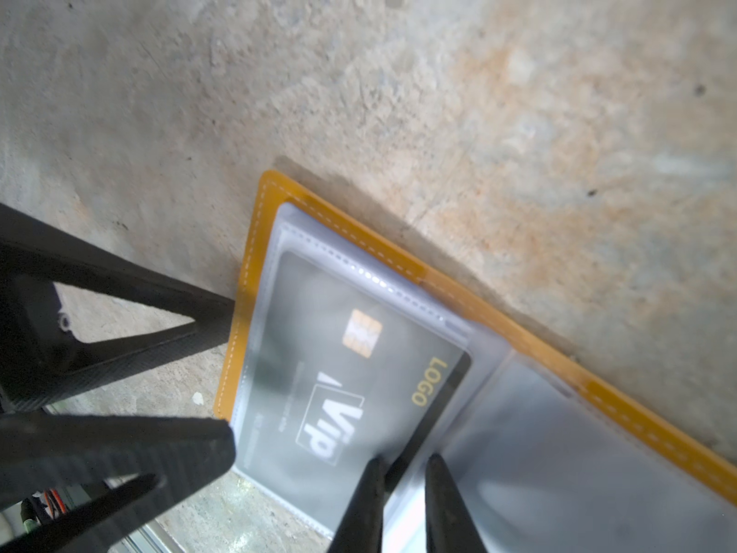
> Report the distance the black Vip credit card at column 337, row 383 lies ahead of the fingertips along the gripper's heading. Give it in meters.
0.016m.
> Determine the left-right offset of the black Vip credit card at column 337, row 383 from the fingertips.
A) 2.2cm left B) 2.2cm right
A) 2.2cm left
